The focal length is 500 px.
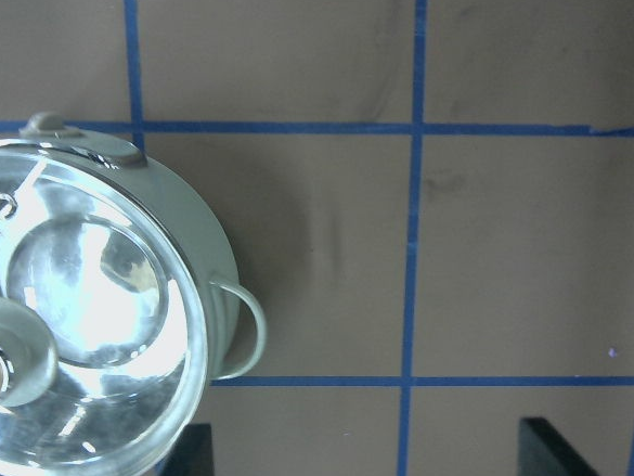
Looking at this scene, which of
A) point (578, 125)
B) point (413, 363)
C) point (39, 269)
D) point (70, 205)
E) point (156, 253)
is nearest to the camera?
point (156, 253)

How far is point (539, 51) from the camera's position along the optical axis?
42.0cm

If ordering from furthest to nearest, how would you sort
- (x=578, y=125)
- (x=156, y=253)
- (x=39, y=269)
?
1. (x=578, y=125)
2. (x=39, y=269)
3. (x=156, y=253)

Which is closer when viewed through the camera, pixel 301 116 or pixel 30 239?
pixel 30 239

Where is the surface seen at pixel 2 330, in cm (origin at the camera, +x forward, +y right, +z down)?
(28.7, -17.8, 5.2)

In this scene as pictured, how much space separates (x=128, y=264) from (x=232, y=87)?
170mm

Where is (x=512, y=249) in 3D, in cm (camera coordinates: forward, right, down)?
(45.4, 17.9, 1.1)

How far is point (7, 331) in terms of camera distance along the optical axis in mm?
287

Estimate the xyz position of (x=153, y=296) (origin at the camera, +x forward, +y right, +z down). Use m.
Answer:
(0.412, -0.134, 0.048)

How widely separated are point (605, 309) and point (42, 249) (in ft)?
1.62

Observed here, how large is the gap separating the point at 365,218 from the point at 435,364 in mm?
158

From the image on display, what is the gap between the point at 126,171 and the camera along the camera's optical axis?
343 millimetres

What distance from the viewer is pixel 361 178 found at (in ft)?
1.45

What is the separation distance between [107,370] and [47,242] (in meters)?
0.11

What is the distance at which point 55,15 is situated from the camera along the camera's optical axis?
1.373 ft

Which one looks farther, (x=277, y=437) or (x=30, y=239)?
(x=277, y=437)

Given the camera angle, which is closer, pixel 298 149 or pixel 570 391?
pixel 298 149

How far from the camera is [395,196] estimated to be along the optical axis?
0.45 meters

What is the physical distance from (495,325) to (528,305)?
3.6 cm

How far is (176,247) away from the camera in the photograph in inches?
12.55

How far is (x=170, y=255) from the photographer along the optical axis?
1.054 ft

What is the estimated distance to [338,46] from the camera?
42.1 cm

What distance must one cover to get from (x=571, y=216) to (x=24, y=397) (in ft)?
1.46
